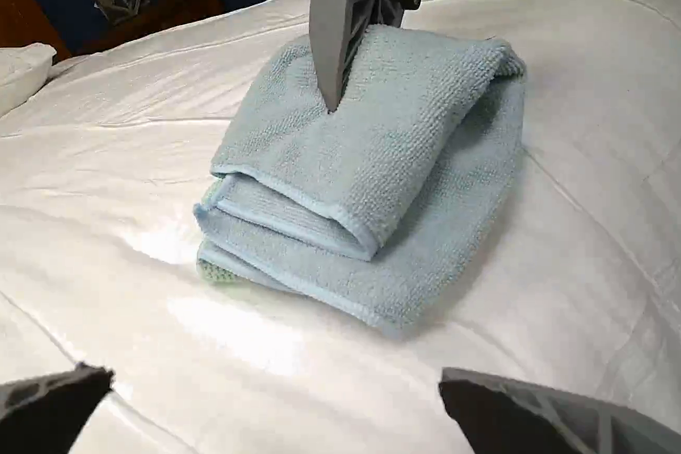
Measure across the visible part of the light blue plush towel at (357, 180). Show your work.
Actual size ~ 13.5 cm
Opposite edges: (321, 300), (403, 29)
Size in the image = sqrt((403 - 321)**2 + (300 - 29)**2) = 283 px
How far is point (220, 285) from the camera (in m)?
0.285
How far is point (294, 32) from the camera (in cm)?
58.8
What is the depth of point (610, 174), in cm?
25.9
